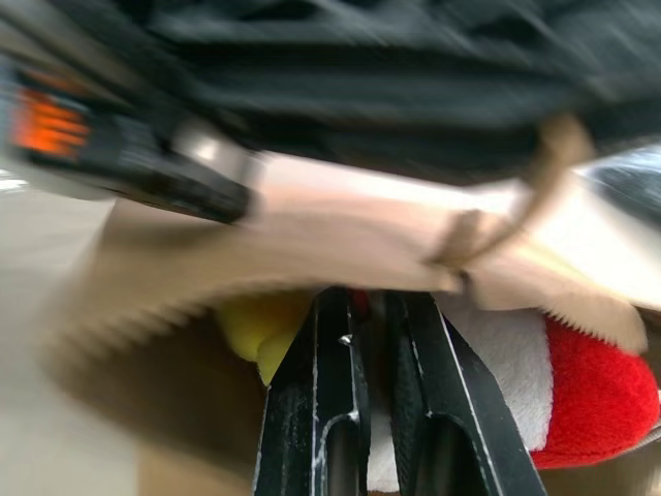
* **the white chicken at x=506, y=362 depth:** 86 mm
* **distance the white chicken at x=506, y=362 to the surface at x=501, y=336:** 5 mm
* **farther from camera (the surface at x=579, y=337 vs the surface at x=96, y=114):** the surface at x=579, y=337
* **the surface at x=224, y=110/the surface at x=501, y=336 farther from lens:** the surface at x=501, y=336
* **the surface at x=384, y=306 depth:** 76 mm
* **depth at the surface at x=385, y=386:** 73 mm
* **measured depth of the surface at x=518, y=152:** 56 mm
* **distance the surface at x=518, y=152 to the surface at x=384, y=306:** 35 mm
